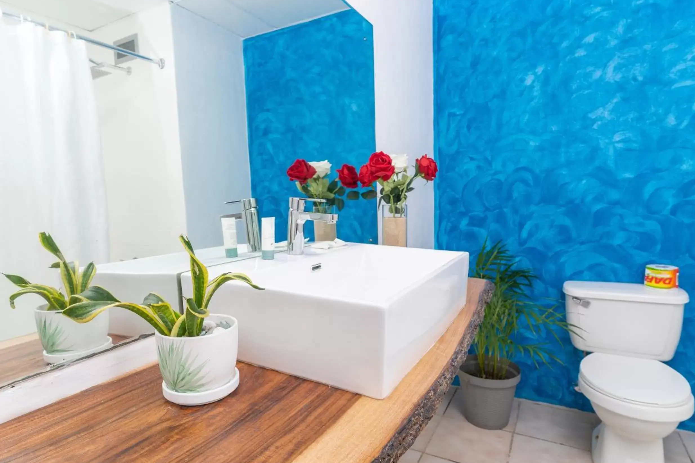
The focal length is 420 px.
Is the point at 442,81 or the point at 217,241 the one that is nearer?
the point at 217,241

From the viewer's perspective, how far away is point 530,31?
210 cm

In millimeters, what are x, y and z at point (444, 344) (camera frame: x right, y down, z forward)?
(224, 262, 967)

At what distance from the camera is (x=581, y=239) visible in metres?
2.08

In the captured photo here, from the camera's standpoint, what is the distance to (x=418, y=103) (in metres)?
2.11

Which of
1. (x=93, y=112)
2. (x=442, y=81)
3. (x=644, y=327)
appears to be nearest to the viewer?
(x=93, y=112)

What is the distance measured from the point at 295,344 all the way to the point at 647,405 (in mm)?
1437

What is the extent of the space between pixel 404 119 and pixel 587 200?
98cm

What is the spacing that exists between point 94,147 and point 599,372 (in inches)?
76.4

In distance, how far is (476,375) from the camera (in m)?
2.17

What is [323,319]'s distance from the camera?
0.73 m

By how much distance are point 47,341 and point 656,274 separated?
222 cm

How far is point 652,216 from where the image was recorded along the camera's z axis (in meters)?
1.94

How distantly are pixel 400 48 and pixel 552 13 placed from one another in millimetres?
795

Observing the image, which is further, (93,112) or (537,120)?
(537,120)

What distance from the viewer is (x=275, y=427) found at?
2.00ft

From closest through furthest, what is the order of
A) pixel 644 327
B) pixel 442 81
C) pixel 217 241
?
pixel 217 241 < pixel 644 327 < pixel 442 81

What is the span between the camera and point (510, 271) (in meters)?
2.23

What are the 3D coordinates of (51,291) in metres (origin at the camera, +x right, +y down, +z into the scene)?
(-0.50, 0.10, 0.70)

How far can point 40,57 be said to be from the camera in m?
0.71

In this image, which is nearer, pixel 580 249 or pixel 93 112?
pixel 93 112

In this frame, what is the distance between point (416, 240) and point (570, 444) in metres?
1.17

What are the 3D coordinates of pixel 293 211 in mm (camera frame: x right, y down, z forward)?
(-168, -62, 1292)
